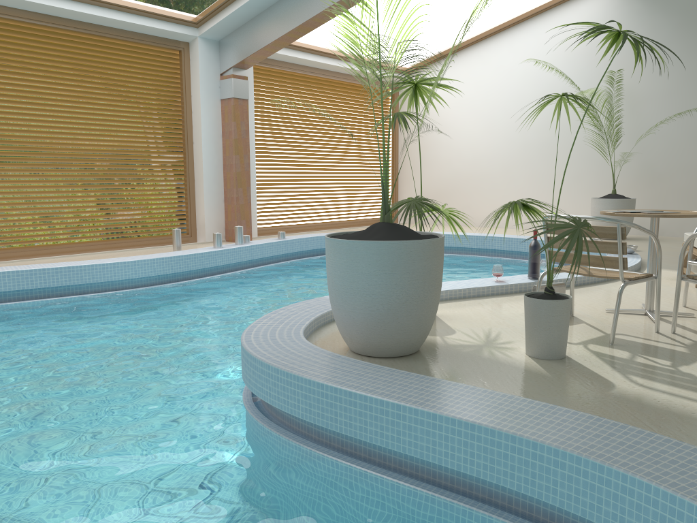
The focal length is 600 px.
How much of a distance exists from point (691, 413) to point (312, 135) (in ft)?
32.1

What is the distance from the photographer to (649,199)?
33.0 ft

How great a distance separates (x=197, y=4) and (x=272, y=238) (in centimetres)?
1315

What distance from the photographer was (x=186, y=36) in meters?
8.81

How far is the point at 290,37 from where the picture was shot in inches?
330

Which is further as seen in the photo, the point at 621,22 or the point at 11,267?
the point at 621,22

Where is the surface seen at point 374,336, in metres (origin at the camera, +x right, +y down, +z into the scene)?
(0.13, 0.39, 3.15)

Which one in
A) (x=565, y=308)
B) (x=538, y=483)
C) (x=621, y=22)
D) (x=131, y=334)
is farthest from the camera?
(x=621, y=22)

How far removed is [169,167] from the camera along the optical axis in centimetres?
925

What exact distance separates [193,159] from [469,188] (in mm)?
5665

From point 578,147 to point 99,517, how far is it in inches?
407

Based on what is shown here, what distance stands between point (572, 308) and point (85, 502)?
10.6 ft

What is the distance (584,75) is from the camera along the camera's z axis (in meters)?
10.5

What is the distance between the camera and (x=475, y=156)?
1206 cm

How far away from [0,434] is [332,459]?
163cm

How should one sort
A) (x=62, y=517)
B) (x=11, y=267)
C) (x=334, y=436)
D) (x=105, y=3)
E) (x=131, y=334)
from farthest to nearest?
(x=105, y=3) → (x=11, y=267) → (x=131, y=334) → (x=334, y=436) → (x=62, y=517)

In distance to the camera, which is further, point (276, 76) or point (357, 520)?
point (276, 76)

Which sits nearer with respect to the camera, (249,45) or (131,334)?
(131,334)

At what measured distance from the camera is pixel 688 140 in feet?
31.5

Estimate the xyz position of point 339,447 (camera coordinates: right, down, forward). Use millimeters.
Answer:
(-39, 843, 2734)

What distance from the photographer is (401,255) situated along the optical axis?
3.04m

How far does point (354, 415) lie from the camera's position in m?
2.52

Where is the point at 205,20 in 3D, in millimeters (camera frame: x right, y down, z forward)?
(-2047, -3464, 8666)
